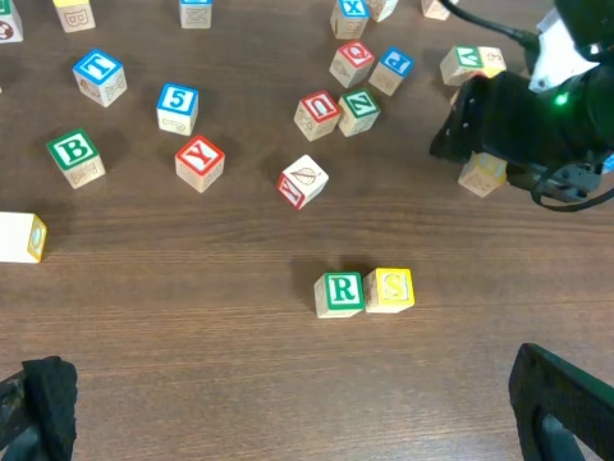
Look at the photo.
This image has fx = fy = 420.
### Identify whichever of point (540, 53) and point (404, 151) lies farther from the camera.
point (404, 151)

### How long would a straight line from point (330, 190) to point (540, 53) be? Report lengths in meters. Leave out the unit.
0.197

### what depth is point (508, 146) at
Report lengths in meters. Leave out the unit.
0.312

